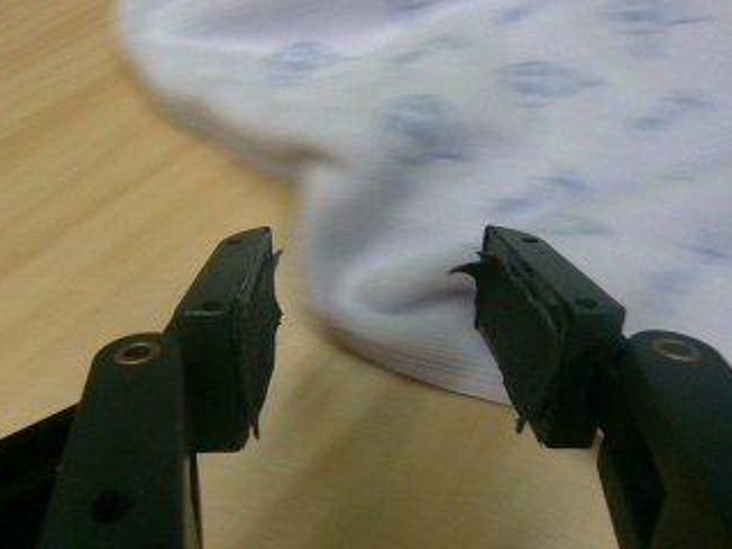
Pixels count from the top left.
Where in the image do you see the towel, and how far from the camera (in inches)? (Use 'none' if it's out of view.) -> (593, 138), 6.1 in
